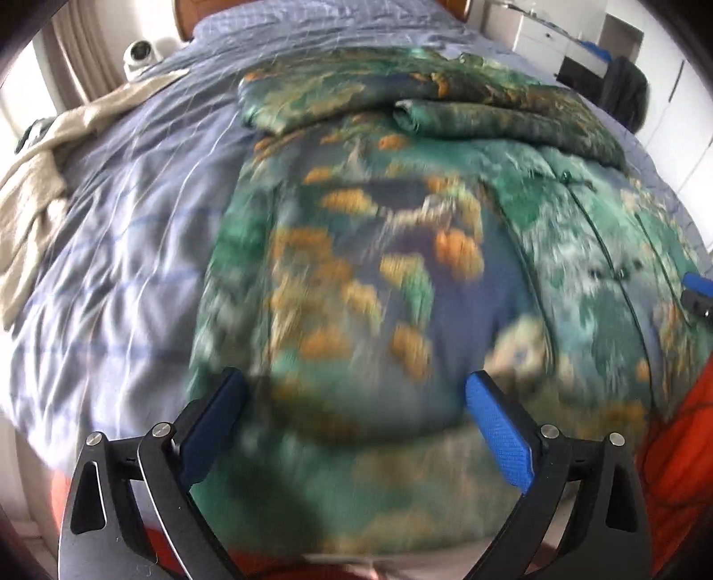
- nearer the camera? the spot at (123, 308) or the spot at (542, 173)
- the spot at (123, 308)
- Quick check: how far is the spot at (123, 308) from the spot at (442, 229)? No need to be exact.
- 0.20 m
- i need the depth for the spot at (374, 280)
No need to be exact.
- 0.12 m
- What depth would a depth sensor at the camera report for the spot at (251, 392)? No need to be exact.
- 0.10 m
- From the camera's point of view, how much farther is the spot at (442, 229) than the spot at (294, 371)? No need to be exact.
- 0.03 m
